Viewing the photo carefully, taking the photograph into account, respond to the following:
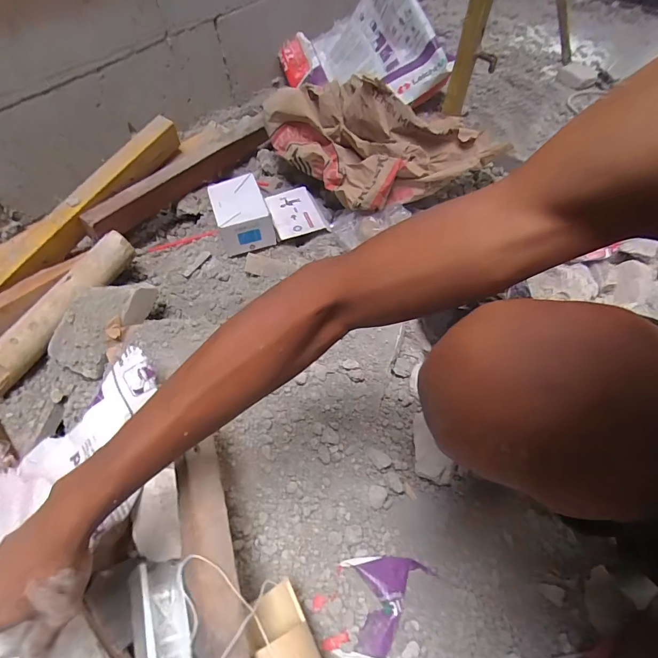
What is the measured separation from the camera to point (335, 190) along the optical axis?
767mm

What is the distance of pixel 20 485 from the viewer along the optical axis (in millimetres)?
381

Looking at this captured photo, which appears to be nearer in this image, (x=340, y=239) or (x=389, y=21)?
(x=340, y=239)

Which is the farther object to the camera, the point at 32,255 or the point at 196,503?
the point at 32,255

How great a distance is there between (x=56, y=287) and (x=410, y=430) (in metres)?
0.60

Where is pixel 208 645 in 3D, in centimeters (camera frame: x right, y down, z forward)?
(-9.8, 25.6, 31.0)

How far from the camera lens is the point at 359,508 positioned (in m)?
0.50

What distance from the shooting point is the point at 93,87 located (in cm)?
74.2

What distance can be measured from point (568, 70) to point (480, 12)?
51.0 centimetres

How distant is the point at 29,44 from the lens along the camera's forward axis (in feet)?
2.26

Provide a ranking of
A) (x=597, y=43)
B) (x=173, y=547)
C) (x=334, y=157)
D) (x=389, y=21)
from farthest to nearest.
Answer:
(x=597, y=43)
(x=389, y=21)
(x=334, y=157)
(x=173, y=547)

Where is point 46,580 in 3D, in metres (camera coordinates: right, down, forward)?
(-0.203, 0.180, 0.274)

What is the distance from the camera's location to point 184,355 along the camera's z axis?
560mm

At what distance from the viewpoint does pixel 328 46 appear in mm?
1034

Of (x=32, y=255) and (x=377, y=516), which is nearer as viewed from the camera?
(x=377, y=516)

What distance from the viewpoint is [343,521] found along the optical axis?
0.49 metres

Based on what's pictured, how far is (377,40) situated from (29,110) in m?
0.80

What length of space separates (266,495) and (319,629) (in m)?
0.16

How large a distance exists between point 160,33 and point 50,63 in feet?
0.72

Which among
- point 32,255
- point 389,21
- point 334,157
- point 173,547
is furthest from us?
point 389,21

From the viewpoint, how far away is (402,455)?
539mm

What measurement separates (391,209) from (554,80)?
0.76 meters

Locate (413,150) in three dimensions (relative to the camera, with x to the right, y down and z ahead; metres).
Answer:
(0.166, -0.352, 0.755)
